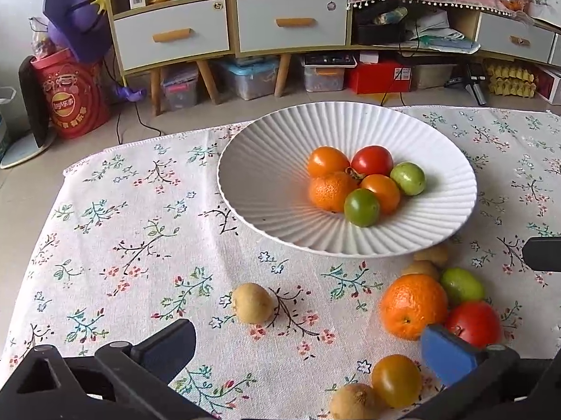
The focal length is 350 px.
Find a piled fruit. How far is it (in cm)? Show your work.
Position in the image: (364, 187)
Edges: (308, 187), (425, 185)
Span in the image = √((425 - 308)² + (187 - 185)²) = 117 px
True span ≈ 9.2 cm
Depth = focal length × true span / span in the image = 350 × 9.2 / 117 = 27.5 cm
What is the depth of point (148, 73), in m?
1.015
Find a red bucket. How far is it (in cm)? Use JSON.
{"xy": [70, 85], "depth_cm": 92.1}
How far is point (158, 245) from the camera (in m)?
0.269
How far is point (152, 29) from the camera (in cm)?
86.2
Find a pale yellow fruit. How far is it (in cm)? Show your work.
Position in the image: (251, 300)
Edges: (250, 282), (255, 323)
Span in the image = √((255 - 250)² + (323 - 282)²) = 41 px
True span ≈ 2.6 cm
Depth = focal length × true span / span in the image = 350 × 2.6 / 41 = 22.2 cm
